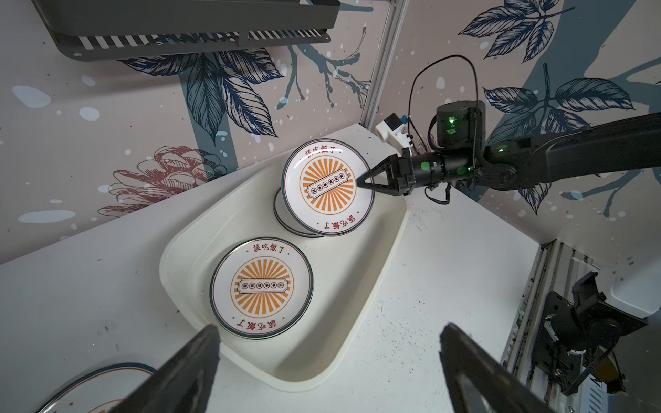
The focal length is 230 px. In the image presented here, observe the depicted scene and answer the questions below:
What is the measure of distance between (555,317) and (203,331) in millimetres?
656

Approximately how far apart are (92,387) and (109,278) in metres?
0.16

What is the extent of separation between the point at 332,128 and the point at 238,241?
549 mm

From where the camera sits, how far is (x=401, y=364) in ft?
1.32

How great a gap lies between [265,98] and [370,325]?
562 millimetres

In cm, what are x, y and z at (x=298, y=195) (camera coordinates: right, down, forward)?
(-6.3, -1.1, 48.3)

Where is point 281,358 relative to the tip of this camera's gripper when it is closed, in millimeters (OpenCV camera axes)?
(-76, 186, 281)

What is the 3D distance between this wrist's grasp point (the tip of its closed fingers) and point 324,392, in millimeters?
347

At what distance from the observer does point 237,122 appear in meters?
0.59

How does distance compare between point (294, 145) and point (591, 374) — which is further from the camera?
point (294, 145)

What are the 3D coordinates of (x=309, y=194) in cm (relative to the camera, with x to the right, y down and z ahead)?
(-4.0, -1.3, 49.0)

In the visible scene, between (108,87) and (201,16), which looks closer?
(201,16)

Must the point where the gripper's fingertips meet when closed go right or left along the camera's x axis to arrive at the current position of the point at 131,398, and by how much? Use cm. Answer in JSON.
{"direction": "left", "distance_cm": 5.1}

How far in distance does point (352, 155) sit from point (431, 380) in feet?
1.37

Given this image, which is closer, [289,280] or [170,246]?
[170,246]

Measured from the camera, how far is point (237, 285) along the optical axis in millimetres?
423

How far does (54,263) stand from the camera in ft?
1.37

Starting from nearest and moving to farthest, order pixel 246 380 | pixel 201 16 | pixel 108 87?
pixel 201 16
pixel 246 380
pixel 108 87

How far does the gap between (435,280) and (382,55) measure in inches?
27.97

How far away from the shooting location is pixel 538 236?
0.71 meters

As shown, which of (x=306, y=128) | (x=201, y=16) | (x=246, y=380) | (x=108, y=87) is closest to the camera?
(x=201, y=16)

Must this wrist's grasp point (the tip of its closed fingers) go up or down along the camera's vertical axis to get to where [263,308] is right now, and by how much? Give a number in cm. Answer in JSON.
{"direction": "down", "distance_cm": 12.3}

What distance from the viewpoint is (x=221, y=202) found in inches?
17.83

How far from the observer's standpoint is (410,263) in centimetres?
54.3

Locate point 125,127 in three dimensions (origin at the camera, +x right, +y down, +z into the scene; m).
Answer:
(-0.383, -0.130, 0.438)

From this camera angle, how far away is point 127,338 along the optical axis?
36.2 cm

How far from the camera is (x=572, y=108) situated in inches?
21.46
